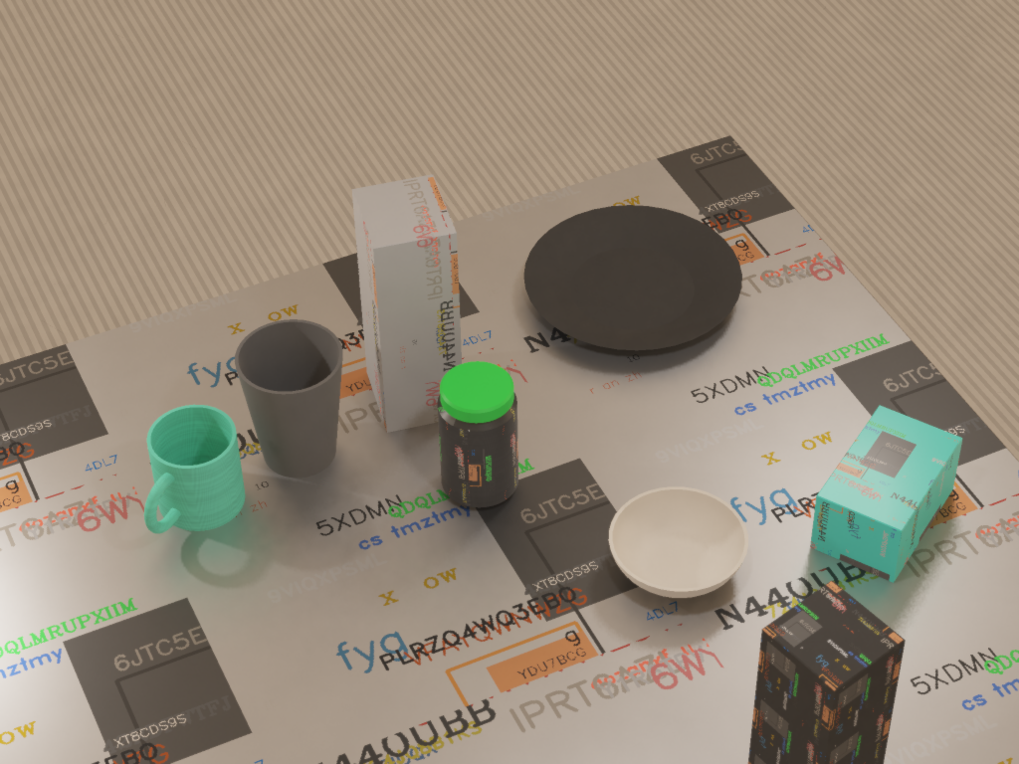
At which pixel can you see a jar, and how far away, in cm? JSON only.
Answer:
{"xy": [478, 434], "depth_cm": 177.3}

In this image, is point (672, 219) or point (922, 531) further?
point (672, 219)

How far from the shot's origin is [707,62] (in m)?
3.836

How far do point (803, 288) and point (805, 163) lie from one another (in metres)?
1.641

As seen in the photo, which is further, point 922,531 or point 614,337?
point 614,337

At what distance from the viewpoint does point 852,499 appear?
1.757m

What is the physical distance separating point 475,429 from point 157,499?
26.0 centimetres

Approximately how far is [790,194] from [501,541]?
6.145 ft

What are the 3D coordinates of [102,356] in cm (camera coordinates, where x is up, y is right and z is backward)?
(2.3, -36.3, -197.8)

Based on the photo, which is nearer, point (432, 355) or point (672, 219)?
point (432, 355)

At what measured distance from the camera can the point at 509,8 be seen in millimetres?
3959

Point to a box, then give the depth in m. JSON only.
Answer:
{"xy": [885, 492], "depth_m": 1.762}

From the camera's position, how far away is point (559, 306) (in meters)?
2.000

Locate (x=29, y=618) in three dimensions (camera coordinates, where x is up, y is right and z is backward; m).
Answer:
(-0.188, -0.383, -1.763)

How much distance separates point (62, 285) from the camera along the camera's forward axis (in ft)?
11.300

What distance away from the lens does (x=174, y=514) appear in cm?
181.1

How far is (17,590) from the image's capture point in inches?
70.24

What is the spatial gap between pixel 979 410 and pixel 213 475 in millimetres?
1705

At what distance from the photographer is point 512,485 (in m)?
1.838
